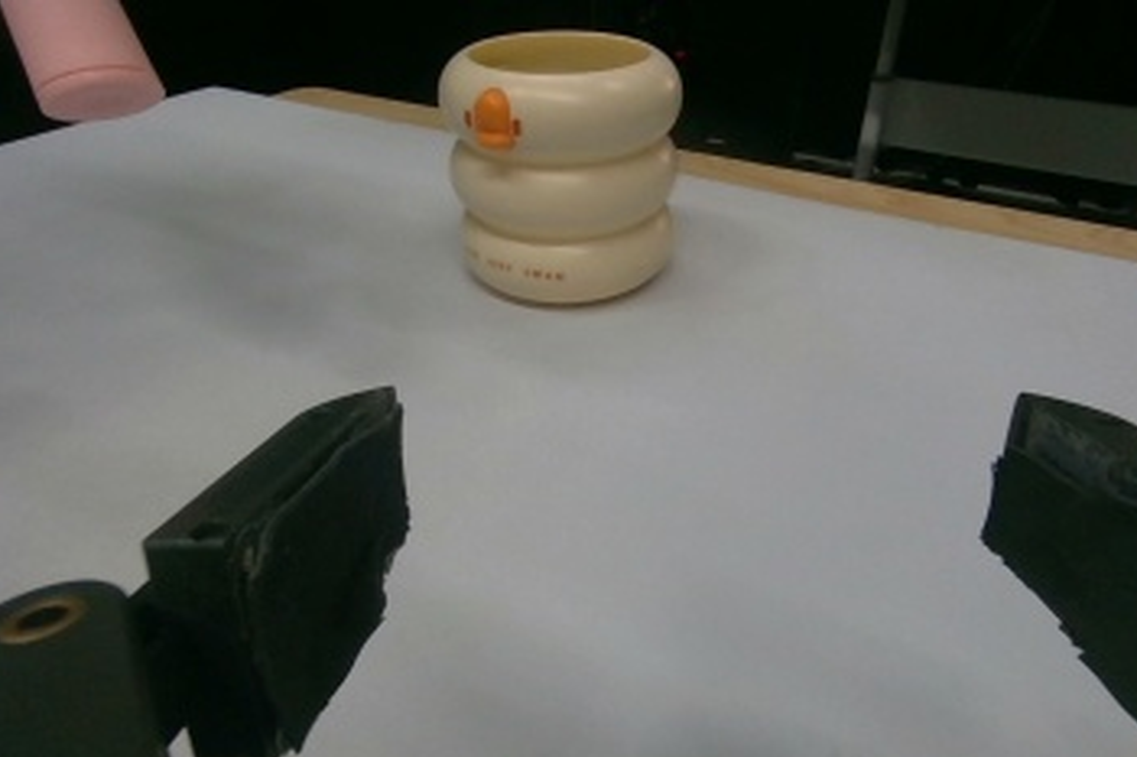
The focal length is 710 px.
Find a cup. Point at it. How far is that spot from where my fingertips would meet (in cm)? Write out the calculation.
Where the fingertips would meet: at (681, 430), depth ≈ 11.2 cm
Cup: at (566, 167), depth ≈ 28.1 cm
Ahead = object depth - fingertip depth = 28.1 - 11.2 = 16.9 cm
Right of the fingertips ≈ -3.2 cm
Down from the fingertips ≈ -9.5 cm
Total distance = √(ahead² + right² + down²) = √(16.9² + (-3.2)² + (-9.5)²) = 19.6 cm
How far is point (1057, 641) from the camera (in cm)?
18.6
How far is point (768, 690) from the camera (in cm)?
17.6
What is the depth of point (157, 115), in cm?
54.3
